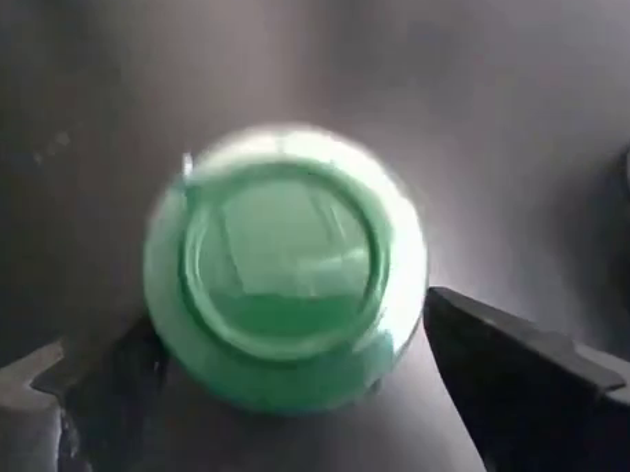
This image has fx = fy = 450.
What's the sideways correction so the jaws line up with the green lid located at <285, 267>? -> left: 0.6 cm
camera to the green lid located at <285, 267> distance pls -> 7.4 cm
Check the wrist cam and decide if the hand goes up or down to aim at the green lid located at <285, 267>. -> up
